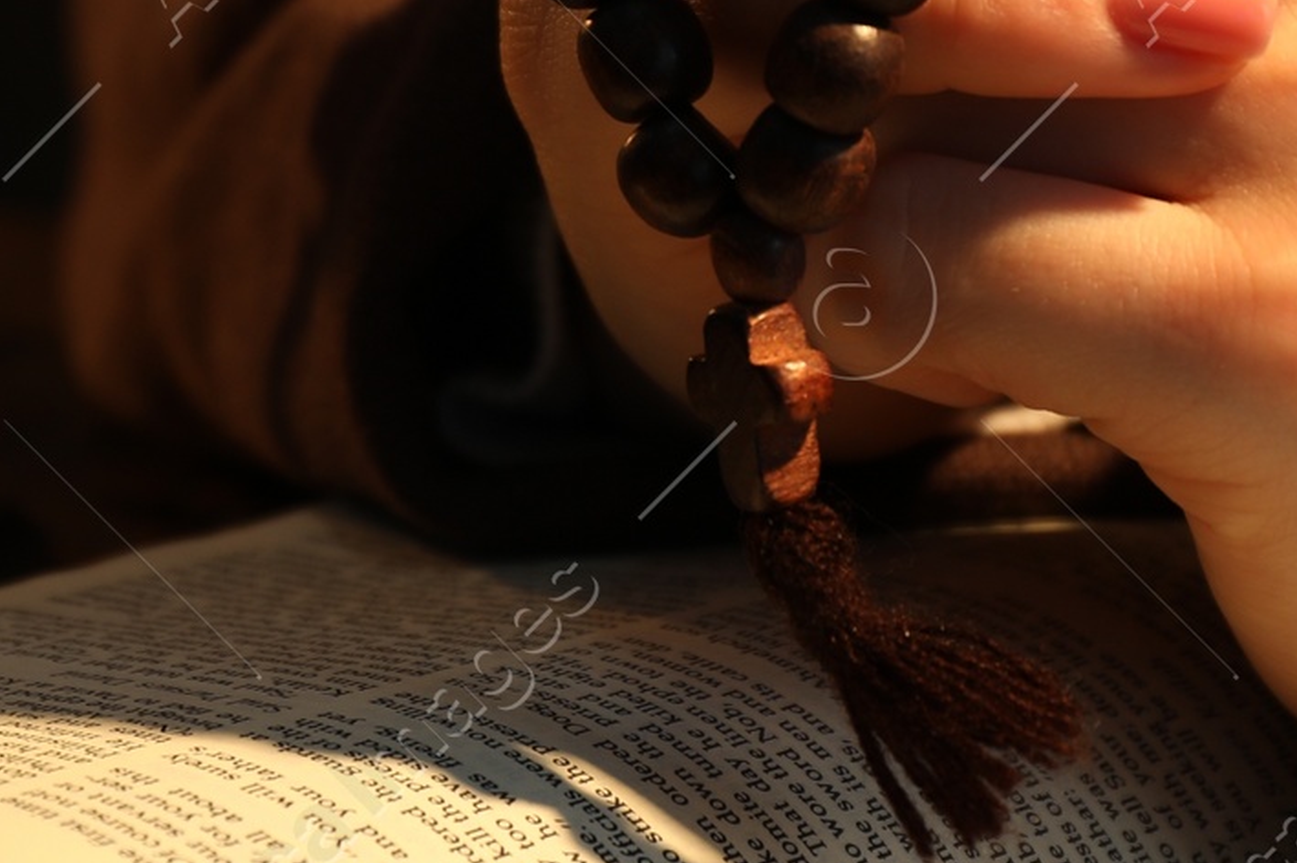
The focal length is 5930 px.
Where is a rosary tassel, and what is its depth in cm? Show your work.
Location: (847, 624)
Endpoints: (703, 326), (1001, 825)
Span in pixels = √((1001 − 703)² + (825 − 326)²) = 581 px
Physical span ≈ 5.0 cm
Distance from the camera = focal length × physical span / span in pixels = 5930 × 5.0 / 581 = 51.0 cm
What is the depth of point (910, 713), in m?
0.503
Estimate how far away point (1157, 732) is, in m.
0.536
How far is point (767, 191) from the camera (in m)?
0.496
